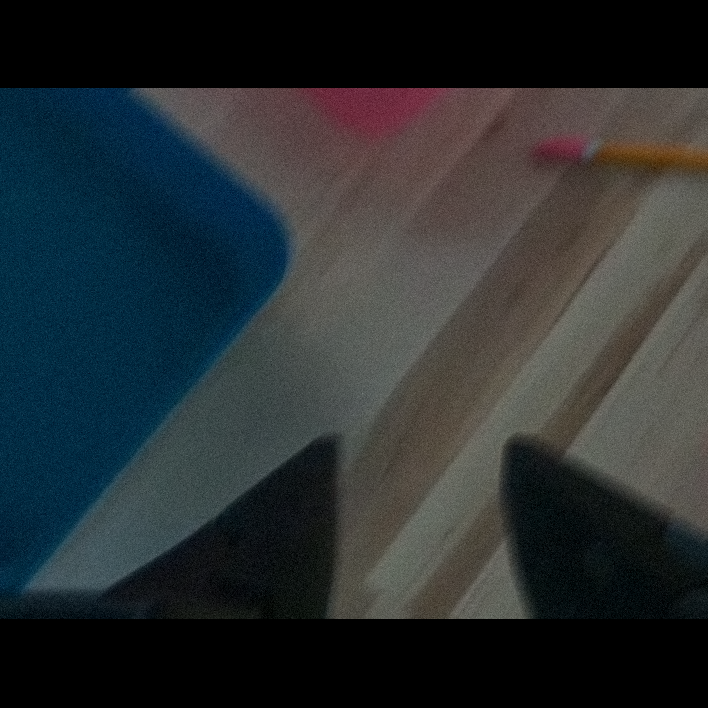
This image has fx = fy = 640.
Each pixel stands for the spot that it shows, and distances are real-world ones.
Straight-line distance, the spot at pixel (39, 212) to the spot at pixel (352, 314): 13.6 centimetres.
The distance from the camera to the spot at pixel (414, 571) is 29.0 centimetres.
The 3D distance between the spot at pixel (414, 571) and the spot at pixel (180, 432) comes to 12.3 centimetres.
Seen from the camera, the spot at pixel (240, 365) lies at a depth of 27.8 centimetres.
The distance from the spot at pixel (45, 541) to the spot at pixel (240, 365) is 10.5 centimetres.
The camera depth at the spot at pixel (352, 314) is 28.9 centimetres.
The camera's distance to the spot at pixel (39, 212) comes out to 26.2 centimetres.
